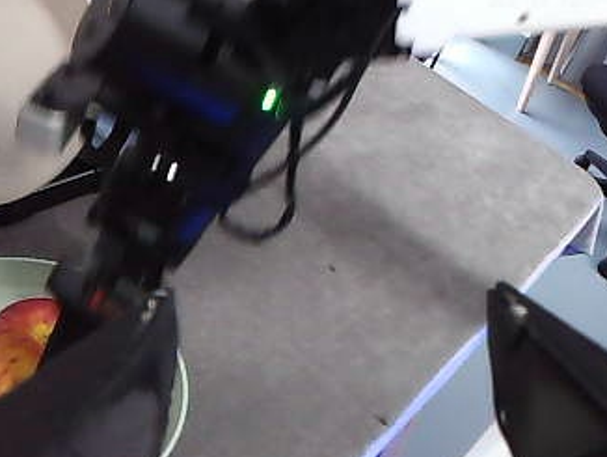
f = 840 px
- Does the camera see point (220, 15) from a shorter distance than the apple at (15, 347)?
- Yep
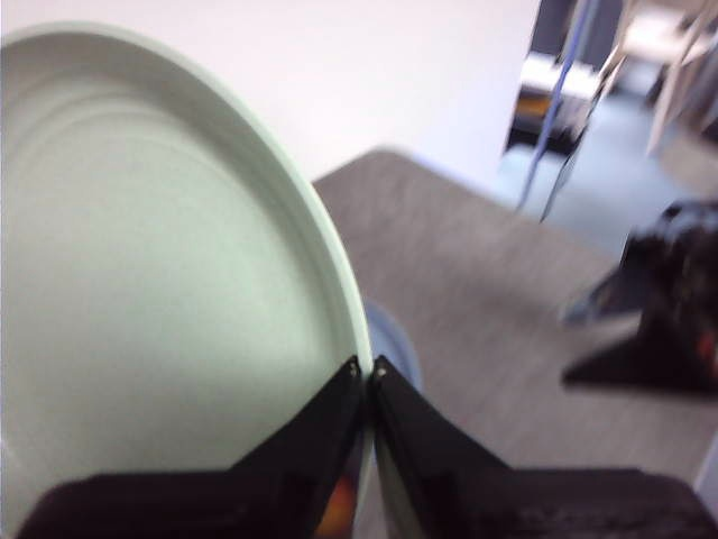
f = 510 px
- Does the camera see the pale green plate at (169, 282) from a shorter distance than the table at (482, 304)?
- Yep
